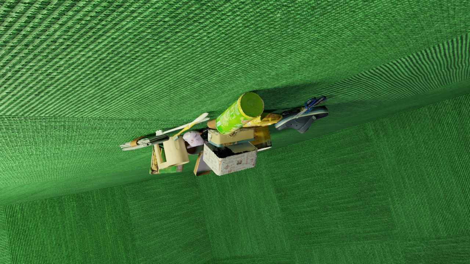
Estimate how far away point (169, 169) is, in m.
1.301
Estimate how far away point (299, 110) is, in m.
1.269
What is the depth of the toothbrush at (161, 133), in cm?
106.5
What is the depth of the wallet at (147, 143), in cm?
110.9
